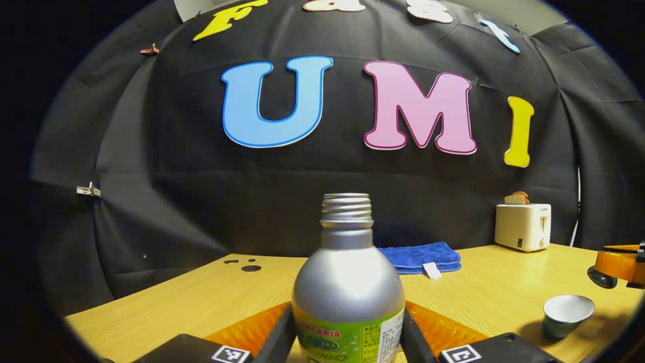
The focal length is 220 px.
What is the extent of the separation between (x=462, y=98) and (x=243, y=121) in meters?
0.57

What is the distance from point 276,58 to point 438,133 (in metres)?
0.48

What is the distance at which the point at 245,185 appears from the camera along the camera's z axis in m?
0.50

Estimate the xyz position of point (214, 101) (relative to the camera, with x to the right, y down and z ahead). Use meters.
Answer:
(-0.295, -0.250, 0.494)

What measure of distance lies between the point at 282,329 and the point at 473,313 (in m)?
0.27

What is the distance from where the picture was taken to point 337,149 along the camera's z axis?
1.574 feet

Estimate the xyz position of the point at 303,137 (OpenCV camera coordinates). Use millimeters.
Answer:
(-46, -113, 480)

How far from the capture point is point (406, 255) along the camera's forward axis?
44.4 centimetres

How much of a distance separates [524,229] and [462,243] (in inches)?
7.69

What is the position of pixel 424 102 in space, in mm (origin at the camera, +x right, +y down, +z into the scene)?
(243, -229, 458)

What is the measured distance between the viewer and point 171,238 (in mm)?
494

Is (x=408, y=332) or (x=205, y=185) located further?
(x=205, y=185)

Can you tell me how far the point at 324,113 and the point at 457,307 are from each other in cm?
50.0

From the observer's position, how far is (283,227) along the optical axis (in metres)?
0.51

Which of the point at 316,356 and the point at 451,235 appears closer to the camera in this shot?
the point at 316,356

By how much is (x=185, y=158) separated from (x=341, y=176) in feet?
1.40

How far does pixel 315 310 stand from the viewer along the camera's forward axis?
0.278 ft

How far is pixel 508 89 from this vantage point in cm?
45.3

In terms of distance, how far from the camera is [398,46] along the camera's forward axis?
47.2cm

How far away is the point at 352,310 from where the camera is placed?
0.259ft

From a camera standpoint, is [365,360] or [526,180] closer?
[365,360]
